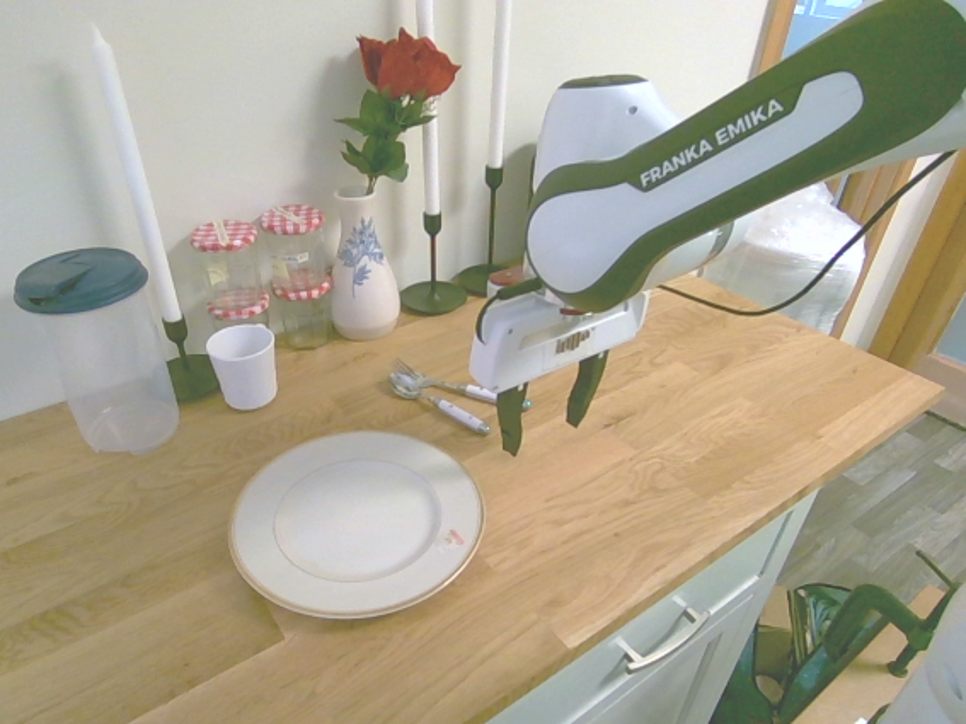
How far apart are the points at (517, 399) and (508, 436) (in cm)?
5.9
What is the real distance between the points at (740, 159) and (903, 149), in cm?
7.0
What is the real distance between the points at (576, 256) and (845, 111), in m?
0.157
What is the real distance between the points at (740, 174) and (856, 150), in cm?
5.2
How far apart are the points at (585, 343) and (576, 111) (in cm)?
21.8
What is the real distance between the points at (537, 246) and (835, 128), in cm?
18.0
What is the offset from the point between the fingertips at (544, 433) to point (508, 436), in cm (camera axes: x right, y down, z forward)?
-4.2, 0.2, -2.9
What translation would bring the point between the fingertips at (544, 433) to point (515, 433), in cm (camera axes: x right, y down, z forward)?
-3.8, -0.2, -4.6
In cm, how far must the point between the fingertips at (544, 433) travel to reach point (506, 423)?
6.2
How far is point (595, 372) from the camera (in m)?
0.687
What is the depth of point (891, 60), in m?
0.293
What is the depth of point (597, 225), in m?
0.411
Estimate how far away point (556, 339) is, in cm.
61.3
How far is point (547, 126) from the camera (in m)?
0.520
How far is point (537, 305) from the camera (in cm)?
58.4
